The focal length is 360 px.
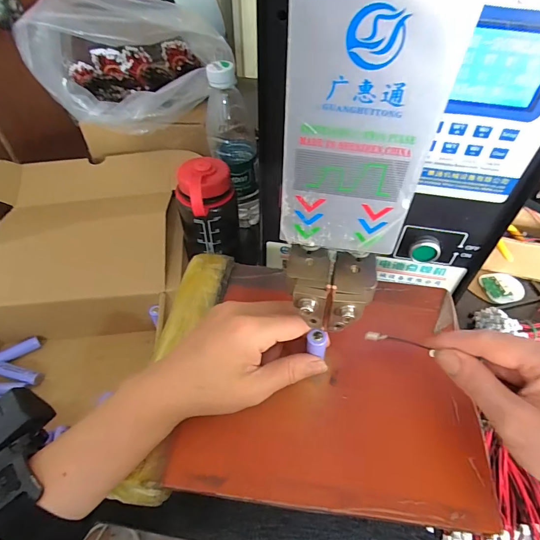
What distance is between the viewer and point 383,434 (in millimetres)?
256

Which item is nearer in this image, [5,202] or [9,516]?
[9,516]

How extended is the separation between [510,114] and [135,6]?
41.0 centimetres

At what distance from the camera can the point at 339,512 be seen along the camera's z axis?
22.4 centimetres

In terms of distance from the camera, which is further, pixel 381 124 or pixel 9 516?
pixel 9 516

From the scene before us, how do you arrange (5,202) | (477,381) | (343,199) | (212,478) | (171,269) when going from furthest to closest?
(5,202) → (171,269) → (212,478) → (477,381) → (343,199)

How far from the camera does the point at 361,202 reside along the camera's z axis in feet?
0.62

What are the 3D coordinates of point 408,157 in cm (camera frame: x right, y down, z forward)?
(6.5, -5.3, 16.8)

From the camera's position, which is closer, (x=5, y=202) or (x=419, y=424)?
(x=419, y=424)

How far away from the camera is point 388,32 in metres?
0.13

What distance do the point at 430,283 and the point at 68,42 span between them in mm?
595

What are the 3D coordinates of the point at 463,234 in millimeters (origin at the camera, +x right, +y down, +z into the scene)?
(191, -35, 349)

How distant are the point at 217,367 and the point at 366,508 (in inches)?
5.17

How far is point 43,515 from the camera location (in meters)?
0.20

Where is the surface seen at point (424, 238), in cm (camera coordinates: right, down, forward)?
(15.3, -3.1, 35.1)

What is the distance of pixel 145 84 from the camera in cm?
56.5

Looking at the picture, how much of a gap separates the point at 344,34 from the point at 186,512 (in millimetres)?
357

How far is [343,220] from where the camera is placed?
20.1 centimetres

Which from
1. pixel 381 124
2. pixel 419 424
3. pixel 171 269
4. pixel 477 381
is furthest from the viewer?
pixel 171 269

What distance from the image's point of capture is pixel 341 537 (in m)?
0.31

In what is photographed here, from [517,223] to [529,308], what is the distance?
0.425 ft

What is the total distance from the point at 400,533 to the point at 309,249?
0.898ft

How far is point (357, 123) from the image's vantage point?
161 mm
